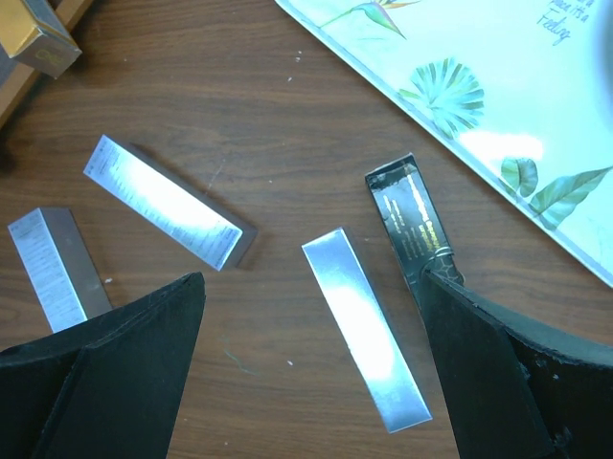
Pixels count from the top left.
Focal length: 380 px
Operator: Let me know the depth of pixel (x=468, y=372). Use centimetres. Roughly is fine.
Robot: around 10cm
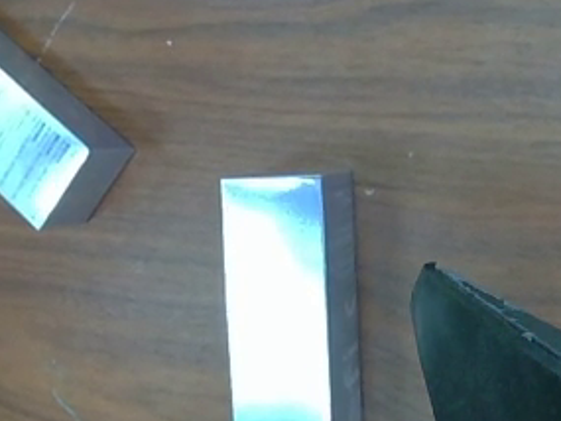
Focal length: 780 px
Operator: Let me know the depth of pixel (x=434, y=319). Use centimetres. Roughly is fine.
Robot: around 14cm
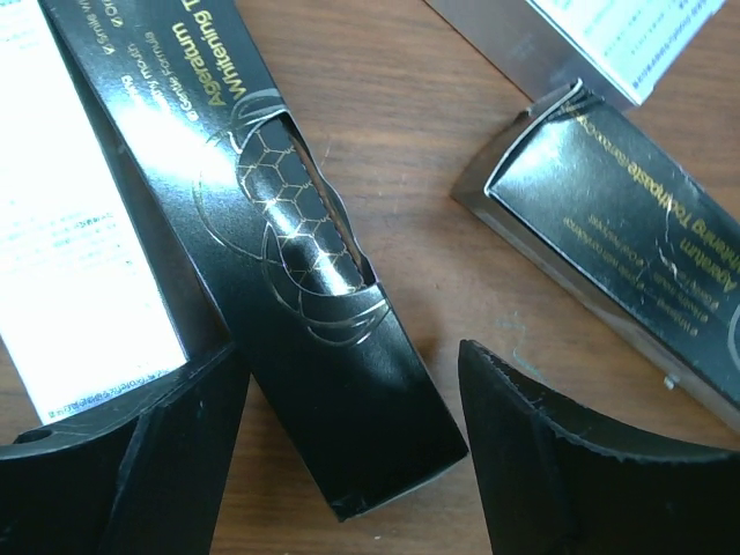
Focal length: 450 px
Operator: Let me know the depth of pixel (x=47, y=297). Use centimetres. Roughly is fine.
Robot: around 12cm
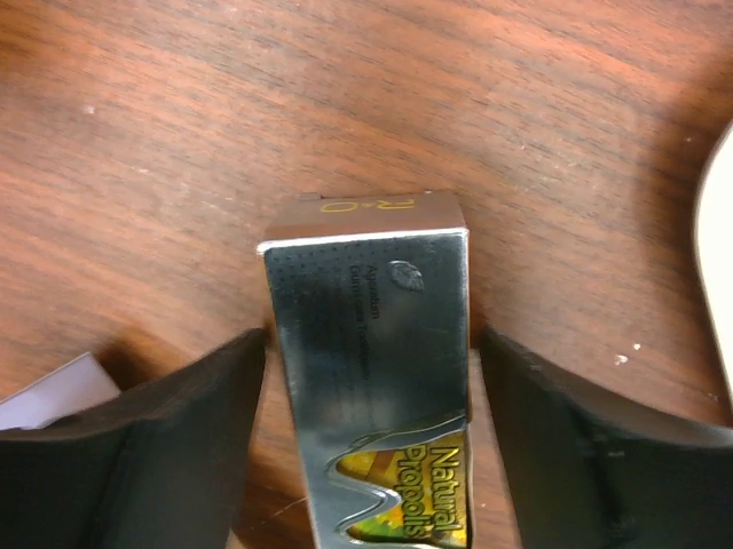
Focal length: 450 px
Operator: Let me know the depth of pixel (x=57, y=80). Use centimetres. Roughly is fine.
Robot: around 13cm
